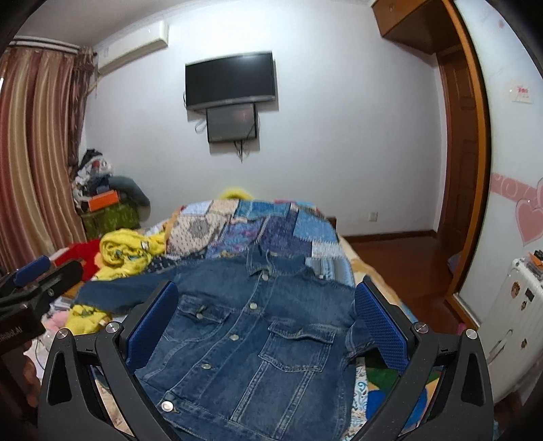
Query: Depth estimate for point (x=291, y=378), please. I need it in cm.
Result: 24.3 centimeters, roughly.
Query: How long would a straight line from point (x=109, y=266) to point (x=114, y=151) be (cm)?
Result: About 163.6 centimeters, straight-line.
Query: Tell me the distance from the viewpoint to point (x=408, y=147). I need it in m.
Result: Estimated at 1.560 meters.
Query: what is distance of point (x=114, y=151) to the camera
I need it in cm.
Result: The camera is 163.6 centimeters from point (x=114, y=151).
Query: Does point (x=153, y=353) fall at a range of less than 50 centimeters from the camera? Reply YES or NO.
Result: YES
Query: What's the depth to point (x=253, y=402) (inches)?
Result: Around 7.9 inches.
